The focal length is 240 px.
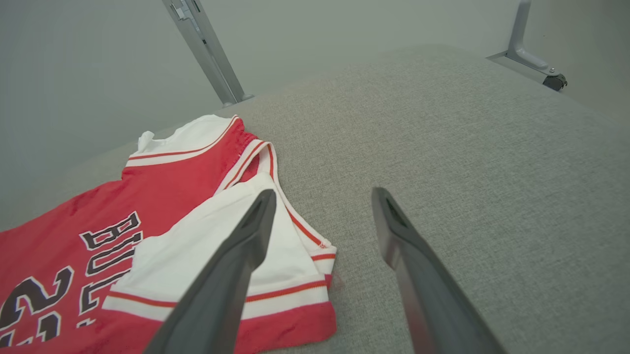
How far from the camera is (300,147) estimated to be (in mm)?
266

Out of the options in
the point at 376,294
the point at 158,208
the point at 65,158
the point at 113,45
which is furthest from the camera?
the point at 65,158

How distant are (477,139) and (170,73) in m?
0.68

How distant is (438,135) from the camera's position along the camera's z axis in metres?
0.24

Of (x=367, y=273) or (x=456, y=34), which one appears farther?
(x=456, y=34)

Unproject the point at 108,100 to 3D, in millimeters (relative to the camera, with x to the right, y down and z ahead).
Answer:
(-525, -196, 599)

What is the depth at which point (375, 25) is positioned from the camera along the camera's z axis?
25.72 inches

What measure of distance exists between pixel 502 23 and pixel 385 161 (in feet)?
3.04

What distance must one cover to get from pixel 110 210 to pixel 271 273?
225mm

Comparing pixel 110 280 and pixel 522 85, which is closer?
pixel 110 280

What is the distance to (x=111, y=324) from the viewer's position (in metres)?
0.16

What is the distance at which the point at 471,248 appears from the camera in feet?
0.53

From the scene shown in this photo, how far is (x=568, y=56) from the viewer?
93.8 cm

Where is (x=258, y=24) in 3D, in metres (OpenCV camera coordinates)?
(-0.135, -0.370, 0.579)

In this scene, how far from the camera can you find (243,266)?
74mm

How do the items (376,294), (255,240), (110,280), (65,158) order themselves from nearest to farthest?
(255,240), (376,294), (110,280), (65,158)

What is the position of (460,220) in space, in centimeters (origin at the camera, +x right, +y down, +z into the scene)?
(10.8, 3.2, 17.5)

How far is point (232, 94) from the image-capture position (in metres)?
0.69

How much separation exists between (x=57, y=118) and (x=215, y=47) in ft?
1.46

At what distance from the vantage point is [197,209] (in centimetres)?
22.7

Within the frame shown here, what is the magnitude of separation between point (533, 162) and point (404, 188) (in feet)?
0.35

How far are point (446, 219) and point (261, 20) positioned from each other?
61.2cm

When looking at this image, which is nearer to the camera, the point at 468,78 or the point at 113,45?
the point at 468,78
